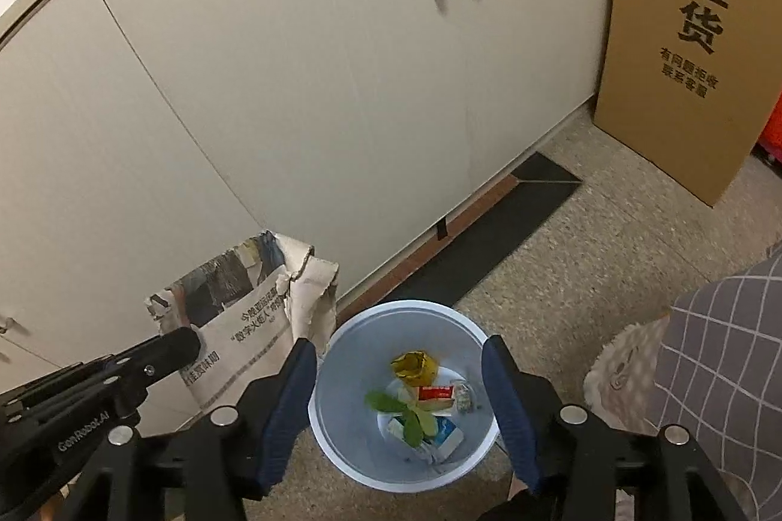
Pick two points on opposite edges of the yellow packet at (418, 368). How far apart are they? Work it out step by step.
Actual span ≈ 7.7 cm
Endpoints: (394, 372), (438, 366)
Apparent span = √((438 − 394)² + (372 − 366)²) = 44 px
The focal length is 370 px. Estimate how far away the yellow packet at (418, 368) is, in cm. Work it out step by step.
Depth = focal length × actual span / apparent span = 370 × 7.7 / 44 = 64.8 cm
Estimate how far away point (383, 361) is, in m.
0.60
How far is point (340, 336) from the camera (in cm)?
47.8
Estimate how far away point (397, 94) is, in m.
0.48
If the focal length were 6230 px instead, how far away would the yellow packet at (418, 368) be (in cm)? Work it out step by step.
Depth = focal length × actual span / apparent span = 6230 × 7.7 / 44 = 1090.2 cm
